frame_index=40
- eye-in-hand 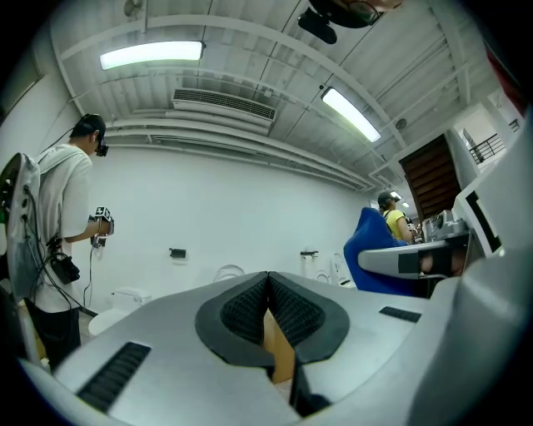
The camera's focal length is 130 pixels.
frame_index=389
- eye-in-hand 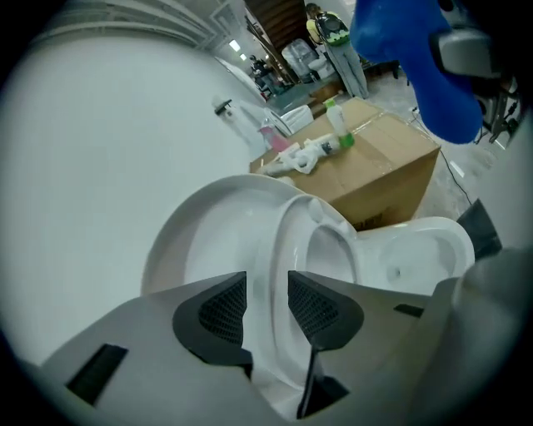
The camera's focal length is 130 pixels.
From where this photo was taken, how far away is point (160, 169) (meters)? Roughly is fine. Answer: 0.4 m
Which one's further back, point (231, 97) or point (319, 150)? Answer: point (231, 97)
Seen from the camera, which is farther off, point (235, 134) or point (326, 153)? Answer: point (235, 134)
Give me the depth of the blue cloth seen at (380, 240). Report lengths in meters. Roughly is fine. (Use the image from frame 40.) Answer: 0.1 m
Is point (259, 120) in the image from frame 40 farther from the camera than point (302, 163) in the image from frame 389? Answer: yes
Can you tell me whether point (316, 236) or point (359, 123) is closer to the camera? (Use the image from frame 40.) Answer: point (359, 123)
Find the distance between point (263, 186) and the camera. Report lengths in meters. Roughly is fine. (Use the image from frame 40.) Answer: 2.1 m
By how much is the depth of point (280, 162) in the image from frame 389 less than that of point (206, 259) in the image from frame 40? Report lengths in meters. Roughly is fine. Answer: 0.9 m
